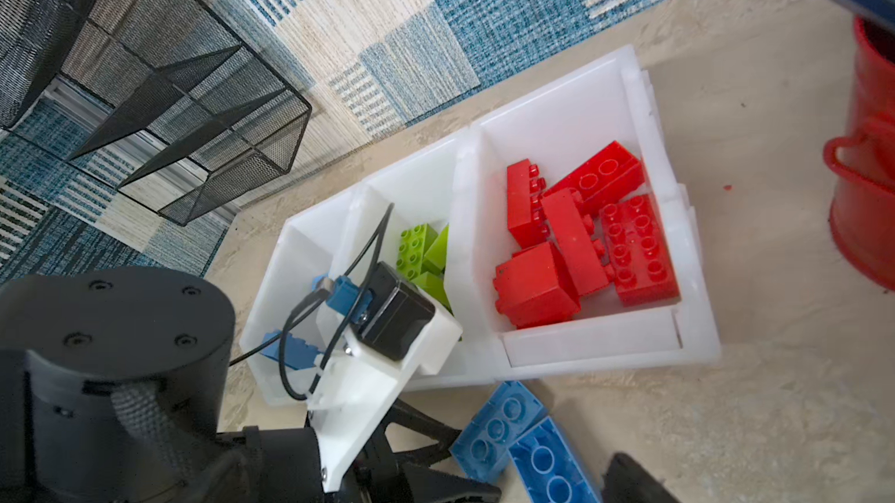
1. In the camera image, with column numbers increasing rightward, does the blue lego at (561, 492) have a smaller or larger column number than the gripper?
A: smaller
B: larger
B
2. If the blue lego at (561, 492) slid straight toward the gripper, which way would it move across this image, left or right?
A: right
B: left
B
